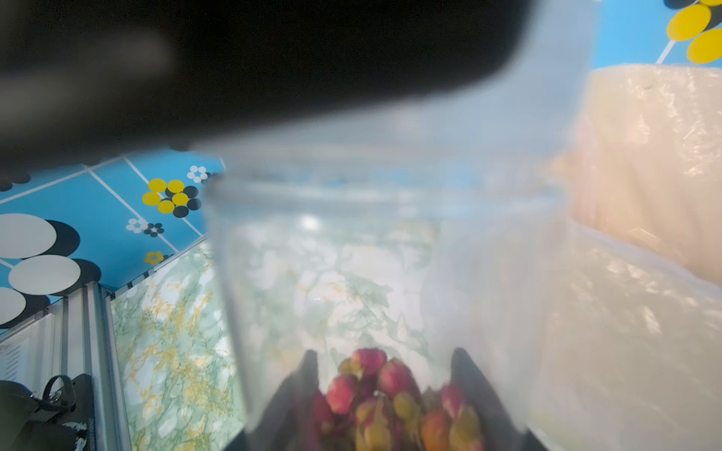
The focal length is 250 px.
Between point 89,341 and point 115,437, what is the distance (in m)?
0.179

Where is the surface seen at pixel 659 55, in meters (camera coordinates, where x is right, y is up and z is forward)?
(0.364, 0.198, 0.322)

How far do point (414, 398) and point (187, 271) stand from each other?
51.5cm

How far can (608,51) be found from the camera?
350 millimetres

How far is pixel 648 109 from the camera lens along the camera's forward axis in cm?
20.2

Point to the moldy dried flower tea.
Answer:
[390,397]

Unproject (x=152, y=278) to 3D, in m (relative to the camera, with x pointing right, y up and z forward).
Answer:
(-0.428, -0.103, 0.482)

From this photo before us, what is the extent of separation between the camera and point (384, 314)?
352 millimetres

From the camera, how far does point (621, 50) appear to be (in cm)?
34.1

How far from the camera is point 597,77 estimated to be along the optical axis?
0.214 metres

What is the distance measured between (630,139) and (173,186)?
716 mm

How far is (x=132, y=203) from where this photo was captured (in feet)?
1.626

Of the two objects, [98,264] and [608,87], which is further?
[98,264]

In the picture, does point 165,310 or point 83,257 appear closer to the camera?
point 165,310

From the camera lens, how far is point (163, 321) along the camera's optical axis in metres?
0.415

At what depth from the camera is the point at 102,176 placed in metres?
0.452

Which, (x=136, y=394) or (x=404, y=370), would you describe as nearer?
(x=404, y=370)

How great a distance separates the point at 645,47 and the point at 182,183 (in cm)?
80.4
